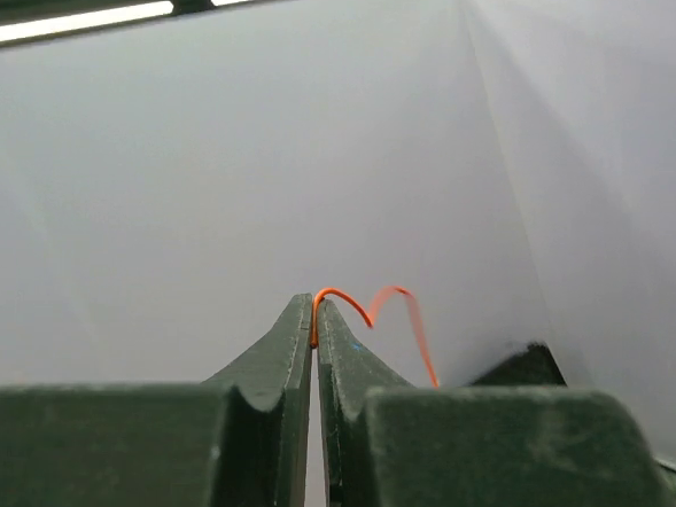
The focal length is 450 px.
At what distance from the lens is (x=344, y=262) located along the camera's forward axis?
740mm

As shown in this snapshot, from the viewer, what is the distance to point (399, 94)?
2.633ft

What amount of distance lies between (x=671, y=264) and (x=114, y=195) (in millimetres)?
859

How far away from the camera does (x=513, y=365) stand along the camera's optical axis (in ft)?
2.90

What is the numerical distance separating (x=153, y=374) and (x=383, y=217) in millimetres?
439

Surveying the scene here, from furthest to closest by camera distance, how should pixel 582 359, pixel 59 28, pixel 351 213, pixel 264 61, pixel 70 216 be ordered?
pixel 59 28
pixel 582 359
pixel 351 213
pixel 264 61
pixel 70 216

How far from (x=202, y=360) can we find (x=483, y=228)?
59.3 cm

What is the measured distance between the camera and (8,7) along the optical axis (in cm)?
224.5

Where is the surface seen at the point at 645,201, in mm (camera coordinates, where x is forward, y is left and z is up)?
(748, -502, 85)

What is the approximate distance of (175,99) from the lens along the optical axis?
0.61 meters

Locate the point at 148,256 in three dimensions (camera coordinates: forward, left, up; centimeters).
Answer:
(58.4, 25.1, -0.4)

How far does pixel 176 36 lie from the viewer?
61.0cm

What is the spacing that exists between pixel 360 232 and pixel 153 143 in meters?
0.35

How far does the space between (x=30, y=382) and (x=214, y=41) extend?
51.0cm

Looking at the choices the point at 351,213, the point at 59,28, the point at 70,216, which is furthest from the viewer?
the point at 59,28

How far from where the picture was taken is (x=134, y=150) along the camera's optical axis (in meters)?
0.58

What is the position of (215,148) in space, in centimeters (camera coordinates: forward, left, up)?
(63.3, 17.5, 14.9)

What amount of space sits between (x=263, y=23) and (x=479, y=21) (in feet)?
1.48

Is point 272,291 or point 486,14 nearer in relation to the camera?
point 272,291

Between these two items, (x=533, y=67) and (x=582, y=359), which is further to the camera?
(x=582, y=359)

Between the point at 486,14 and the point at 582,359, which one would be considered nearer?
the point at 486,14

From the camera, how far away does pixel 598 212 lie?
825mm

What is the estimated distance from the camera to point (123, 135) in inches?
22.46
